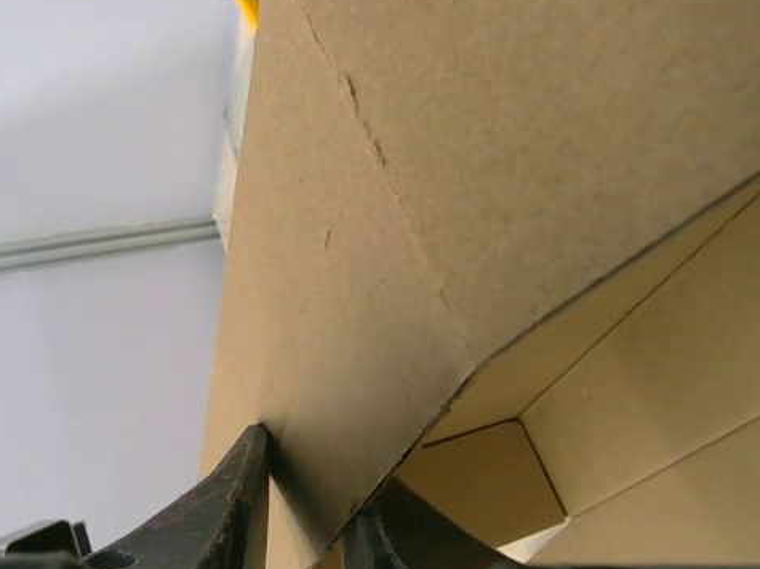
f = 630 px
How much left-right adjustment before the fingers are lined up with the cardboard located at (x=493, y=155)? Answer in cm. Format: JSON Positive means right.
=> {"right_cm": 2.3}
